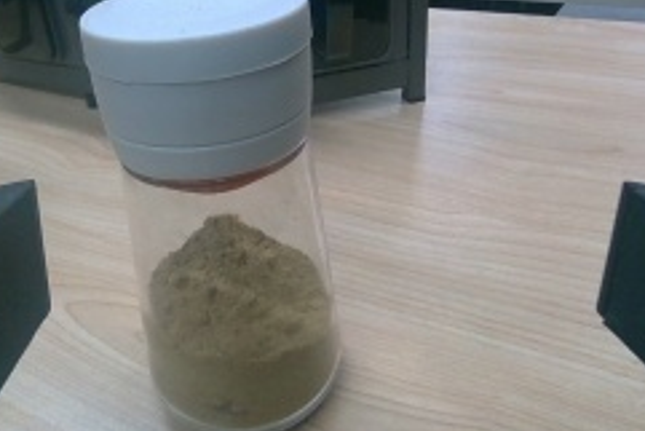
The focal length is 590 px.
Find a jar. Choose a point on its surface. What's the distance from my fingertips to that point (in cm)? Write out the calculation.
Where the fingertips would meet: pixel (315, 196), depth ~ 11.2 cm
Jar: pixel (194, 44), depth ~ 12.2 cm
Forward = object depth - fingertip depth = 12.2 - 11.2 = 1.0 cm
Right of the fingertips ~ -2.5 cm
Down from the fingertips ~ -3.1 cm
Distance = sqrt(forward**2 + right**2 + down**2) = sqrt(1.0**2 + (-2.5)**2 + (-3.1)**2) = 4.1 cm
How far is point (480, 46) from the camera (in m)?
0.50
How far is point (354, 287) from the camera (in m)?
0.25
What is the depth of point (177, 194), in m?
0.14
